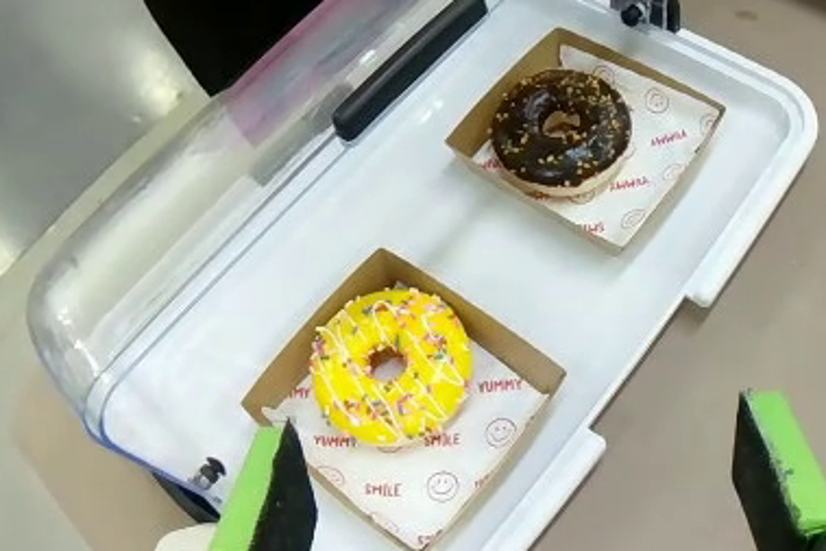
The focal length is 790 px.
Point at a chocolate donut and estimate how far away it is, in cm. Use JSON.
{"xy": [559, 129], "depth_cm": 52.1}
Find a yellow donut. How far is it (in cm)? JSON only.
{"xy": [408, 325], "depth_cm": 44.4}
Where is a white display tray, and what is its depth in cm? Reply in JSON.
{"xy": [391, 190], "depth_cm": 53.0}
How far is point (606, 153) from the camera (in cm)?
50.6
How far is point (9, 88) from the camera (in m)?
1.904
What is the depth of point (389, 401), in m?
0.424
